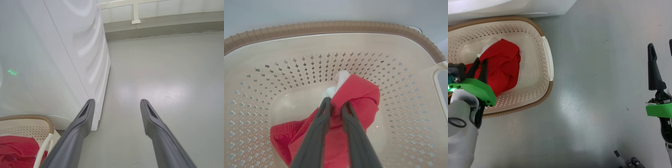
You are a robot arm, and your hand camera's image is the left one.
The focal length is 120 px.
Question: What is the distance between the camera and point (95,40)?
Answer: 0.388 m.

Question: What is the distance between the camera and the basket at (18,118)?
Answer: 0.332 m.

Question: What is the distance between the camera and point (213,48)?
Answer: 0.614 m.

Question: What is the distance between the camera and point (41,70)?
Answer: 0.197 m.

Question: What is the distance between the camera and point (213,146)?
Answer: 0.310 m.

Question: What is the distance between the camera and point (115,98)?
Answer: 0.491 m.

